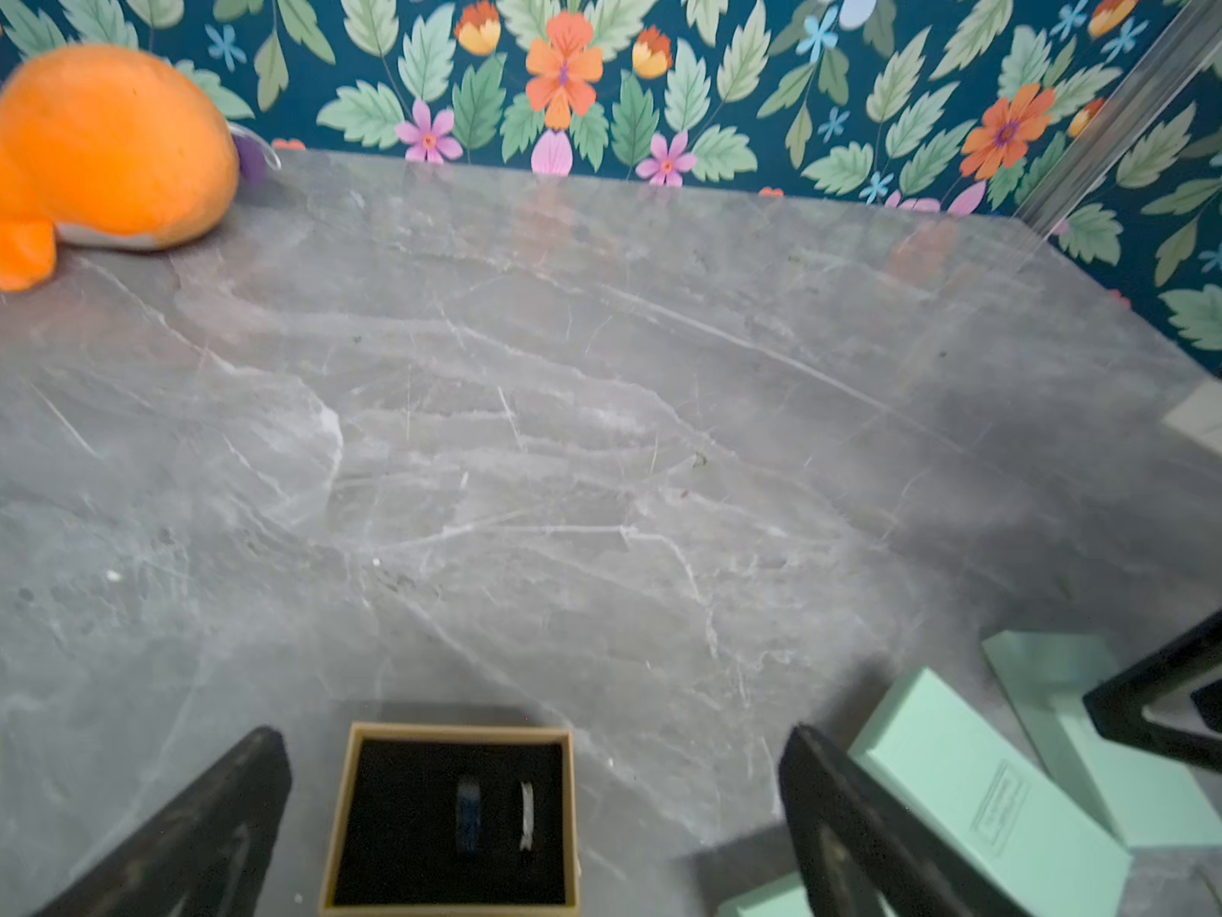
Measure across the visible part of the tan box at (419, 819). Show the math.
Real size ≈ 7.5 cm
Opposite edges: (334, 819), (575, 819)
Size in the image = 575 - 334 = 241 px
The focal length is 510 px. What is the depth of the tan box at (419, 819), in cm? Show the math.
Distance = focal length * real size / size in the image = 510 * 7.5 / 241 = 15.9 cm
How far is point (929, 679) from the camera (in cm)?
20.9
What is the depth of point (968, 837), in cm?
17.7
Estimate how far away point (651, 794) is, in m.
0.196
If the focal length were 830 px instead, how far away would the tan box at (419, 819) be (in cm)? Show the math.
Distance = focal length * real size / size in the image = 830 * 7.5 / 241 = 25.8 cm
